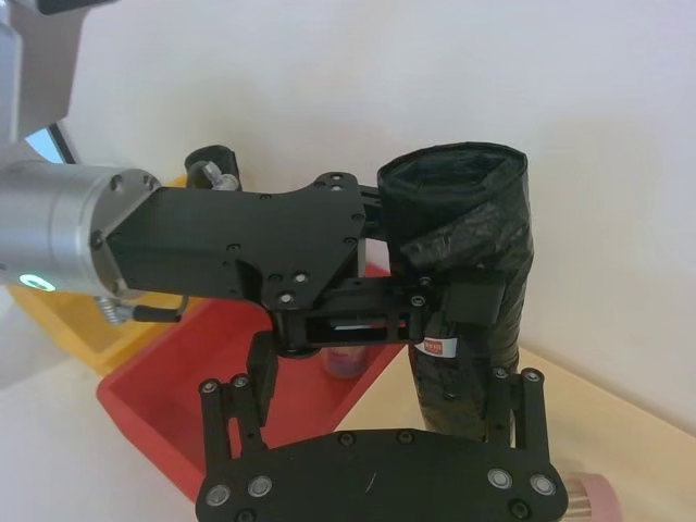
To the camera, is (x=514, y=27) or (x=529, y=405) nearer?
(x=529, y=405)

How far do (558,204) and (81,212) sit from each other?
0.267 metres

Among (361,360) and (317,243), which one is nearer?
(317,243)

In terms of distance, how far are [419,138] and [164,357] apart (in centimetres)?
28.5

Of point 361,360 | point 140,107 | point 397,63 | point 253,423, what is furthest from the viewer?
point 140,107

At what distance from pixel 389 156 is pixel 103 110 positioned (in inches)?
20.24

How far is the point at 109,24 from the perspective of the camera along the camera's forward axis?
49.2 cm

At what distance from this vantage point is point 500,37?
0.242 m

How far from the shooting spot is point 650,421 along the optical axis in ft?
1.011

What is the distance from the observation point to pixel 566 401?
1.135 ft

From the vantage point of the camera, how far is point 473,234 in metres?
0.128

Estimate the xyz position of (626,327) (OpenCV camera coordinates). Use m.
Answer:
(0.195, 0.047, 0.299)

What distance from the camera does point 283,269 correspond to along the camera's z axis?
0.147 metres

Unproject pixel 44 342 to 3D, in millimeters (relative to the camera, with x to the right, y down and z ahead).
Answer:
(-323, 86, 446)

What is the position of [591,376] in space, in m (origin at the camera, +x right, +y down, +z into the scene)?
(0.196, 0.094, 0.345)

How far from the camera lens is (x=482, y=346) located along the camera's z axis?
160mm

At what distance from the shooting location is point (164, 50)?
45.4cm

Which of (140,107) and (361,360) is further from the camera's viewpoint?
(140,107)

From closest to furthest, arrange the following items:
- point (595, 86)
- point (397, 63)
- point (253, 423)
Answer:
point (253, 423), point (595, 86), point (397, 63)

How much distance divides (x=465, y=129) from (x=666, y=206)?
0.126m

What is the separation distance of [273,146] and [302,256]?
311mm

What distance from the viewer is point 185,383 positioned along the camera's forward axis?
0.412 metres

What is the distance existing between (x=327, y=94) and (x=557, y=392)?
1.008 ft
